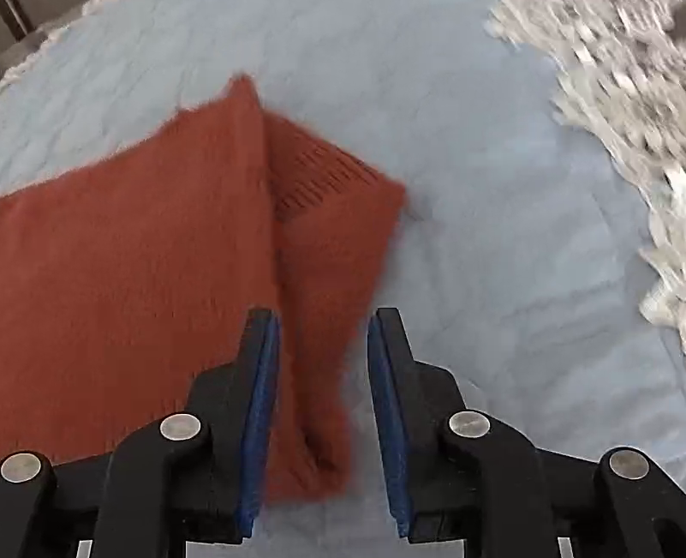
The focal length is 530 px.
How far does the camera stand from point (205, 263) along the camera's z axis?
0.206 metres

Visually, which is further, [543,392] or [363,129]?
[363,129]

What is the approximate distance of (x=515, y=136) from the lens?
0.199 metres

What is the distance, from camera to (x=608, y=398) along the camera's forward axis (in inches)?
5.42

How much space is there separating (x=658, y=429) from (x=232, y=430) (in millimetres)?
116

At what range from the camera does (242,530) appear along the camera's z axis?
7.1 cm

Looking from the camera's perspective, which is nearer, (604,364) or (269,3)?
(604,364)

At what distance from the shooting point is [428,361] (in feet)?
0.546

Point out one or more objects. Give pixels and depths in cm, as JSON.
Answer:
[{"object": "mat", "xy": [324, 30], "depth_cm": 29.3}]

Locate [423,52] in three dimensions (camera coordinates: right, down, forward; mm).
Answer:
(42, -113, 248)

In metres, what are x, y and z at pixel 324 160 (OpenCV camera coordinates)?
(-0.008, -0.049, 0.218)

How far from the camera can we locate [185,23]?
37.9 cm

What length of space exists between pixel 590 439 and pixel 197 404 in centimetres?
10.7

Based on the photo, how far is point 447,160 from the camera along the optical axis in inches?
8.10

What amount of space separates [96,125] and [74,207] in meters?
0.099

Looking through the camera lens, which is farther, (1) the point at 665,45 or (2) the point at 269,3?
(2) the point at 269,3

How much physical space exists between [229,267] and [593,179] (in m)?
0.140

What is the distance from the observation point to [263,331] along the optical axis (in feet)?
0.358
